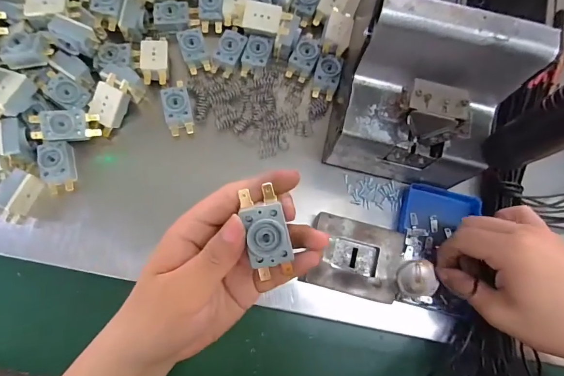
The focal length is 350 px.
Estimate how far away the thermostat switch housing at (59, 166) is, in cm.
34.1
